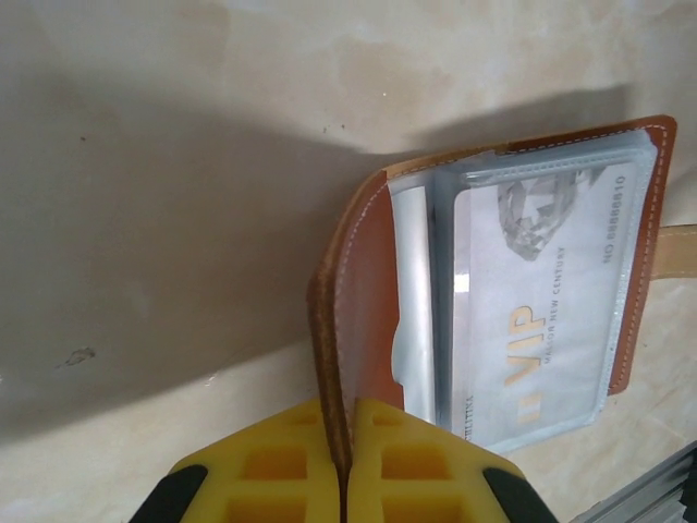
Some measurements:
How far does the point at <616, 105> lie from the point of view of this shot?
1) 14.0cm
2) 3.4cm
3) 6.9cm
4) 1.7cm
1
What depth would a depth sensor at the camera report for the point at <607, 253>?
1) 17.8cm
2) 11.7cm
2
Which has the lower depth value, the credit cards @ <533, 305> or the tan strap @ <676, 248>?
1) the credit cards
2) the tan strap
1
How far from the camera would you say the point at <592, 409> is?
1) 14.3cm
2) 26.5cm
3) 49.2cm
1
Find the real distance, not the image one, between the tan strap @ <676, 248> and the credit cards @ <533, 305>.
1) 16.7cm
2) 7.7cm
2
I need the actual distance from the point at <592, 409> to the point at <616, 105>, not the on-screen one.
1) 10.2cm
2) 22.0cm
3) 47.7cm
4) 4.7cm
1
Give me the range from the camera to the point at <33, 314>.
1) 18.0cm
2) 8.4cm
2
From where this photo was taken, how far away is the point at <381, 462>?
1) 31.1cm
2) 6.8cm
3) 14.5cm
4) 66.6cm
2
